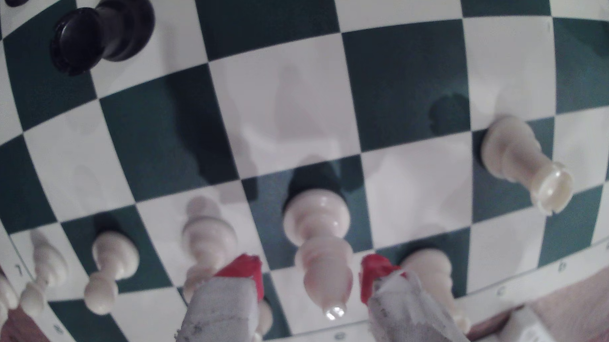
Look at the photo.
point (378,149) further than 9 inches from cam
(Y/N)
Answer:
N
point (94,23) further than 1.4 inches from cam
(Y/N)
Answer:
Y
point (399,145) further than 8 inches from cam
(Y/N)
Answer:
N
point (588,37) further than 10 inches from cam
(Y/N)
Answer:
N
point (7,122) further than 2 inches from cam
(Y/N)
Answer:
Y
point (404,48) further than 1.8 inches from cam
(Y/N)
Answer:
Y
